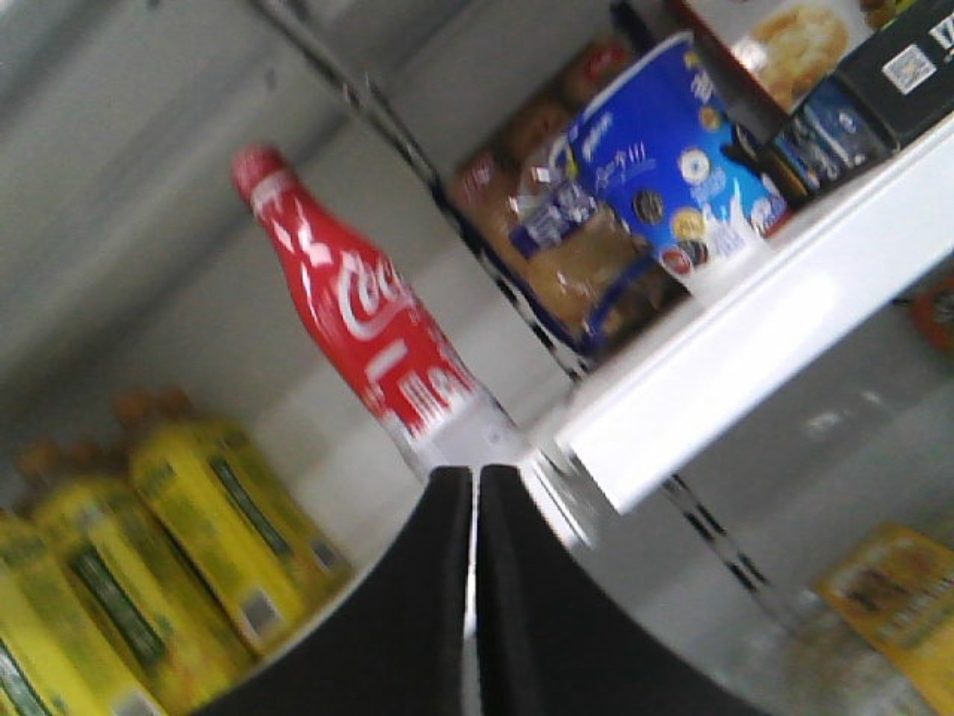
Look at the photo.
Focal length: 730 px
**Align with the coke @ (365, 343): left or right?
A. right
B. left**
B. left

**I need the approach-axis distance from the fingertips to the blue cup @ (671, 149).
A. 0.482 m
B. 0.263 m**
B. 0.263 m

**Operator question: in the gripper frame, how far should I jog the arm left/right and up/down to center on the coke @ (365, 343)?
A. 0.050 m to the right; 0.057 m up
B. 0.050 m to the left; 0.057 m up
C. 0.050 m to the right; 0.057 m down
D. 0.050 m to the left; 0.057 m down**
D. 0.050 m to the left; 0.057 m down

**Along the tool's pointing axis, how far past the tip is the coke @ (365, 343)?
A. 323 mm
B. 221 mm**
B. 221 mm

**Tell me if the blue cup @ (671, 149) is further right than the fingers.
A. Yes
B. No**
A. Yes

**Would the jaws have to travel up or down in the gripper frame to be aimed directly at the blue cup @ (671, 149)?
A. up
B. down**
A. up

